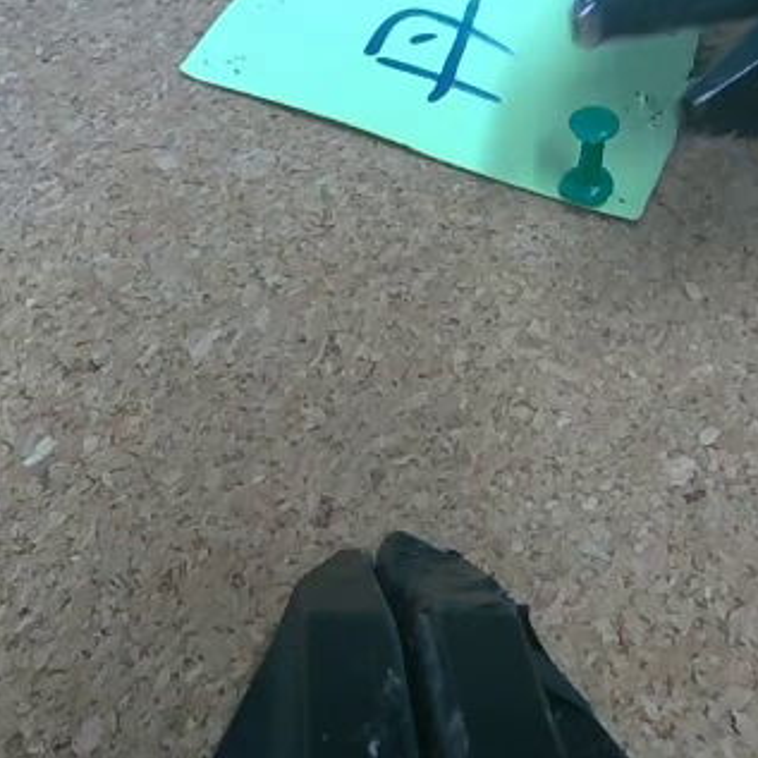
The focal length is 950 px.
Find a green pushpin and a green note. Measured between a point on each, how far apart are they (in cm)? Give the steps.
Green pushpin: at (587, 182), depth ≈ 13.7 cm
Green note: at (424, 39), depth ≈ 15.7 cm
Gap across the image ≈ 3.7 cm
Depth gap = 15.7 - 13.7 = 2.0 cm
Straight-line distance = √(gap across the image² + depth gap²) = √(3.7² + 2.0²) = 4.2 cm
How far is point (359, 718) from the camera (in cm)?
6.7
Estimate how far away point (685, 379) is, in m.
0.121
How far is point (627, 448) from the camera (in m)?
0.115
